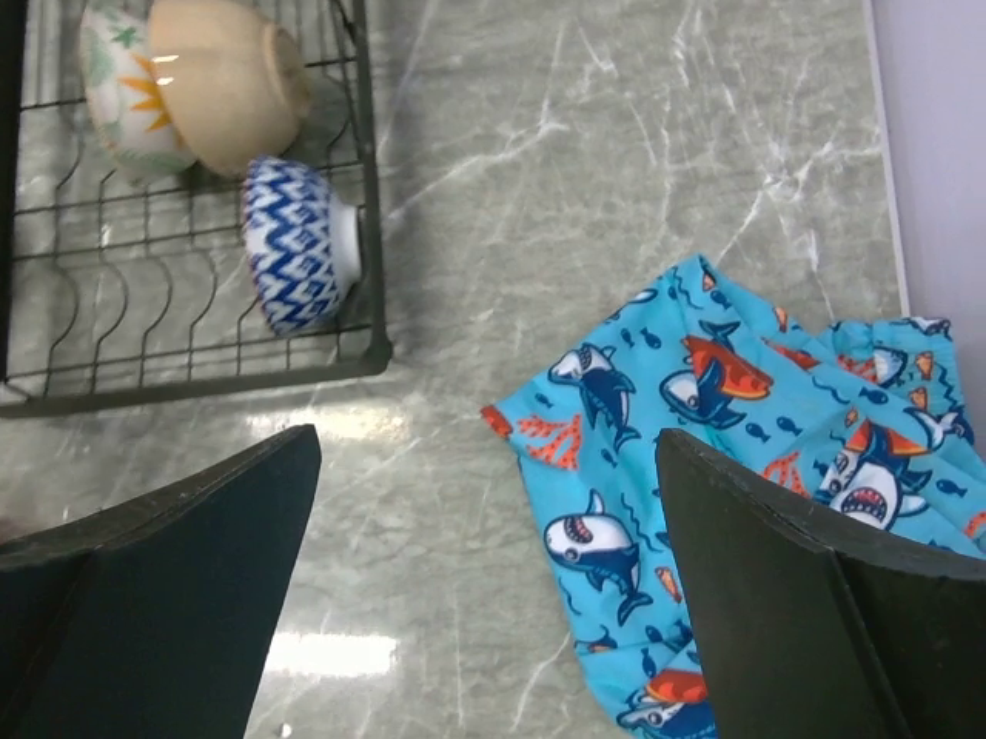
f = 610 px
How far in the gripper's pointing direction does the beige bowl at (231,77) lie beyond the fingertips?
0.293 metres
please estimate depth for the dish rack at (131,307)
0.448 metres
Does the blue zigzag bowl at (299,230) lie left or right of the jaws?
left
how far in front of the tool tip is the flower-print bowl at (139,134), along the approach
0.278 metres
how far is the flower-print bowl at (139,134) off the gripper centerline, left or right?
0.232 metres left
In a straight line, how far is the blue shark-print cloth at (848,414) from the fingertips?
0.301 metres
